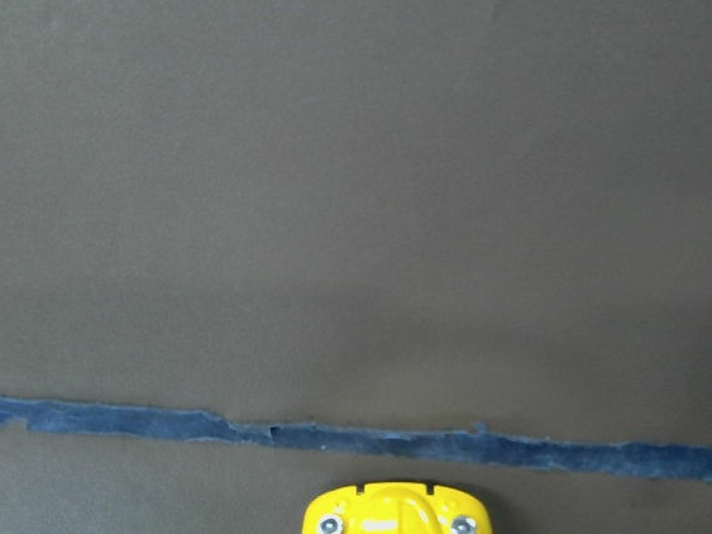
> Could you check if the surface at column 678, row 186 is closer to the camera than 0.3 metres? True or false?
True.
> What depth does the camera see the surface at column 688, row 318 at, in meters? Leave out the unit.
0.142
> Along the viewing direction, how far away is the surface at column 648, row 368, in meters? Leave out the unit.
0.145
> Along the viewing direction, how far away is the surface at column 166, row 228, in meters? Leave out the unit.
0.146
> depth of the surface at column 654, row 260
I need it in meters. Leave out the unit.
0.139
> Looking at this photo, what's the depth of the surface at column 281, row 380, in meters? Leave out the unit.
0.153
